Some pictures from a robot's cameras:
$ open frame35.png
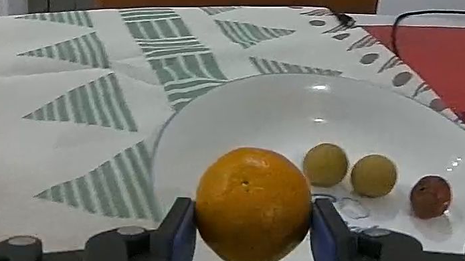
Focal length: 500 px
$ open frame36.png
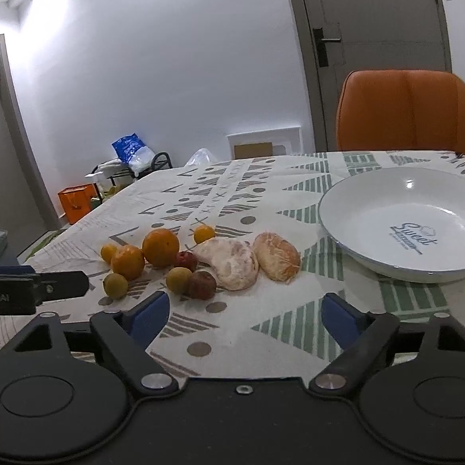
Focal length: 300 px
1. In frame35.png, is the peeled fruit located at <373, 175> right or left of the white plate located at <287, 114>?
right
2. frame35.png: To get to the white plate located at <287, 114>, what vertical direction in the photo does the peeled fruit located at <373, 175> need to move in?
up
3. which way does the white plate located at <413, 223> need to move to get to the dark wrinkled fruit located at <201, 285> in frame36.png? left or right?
left
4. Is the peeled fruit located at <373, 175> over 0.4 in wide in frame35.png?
yes
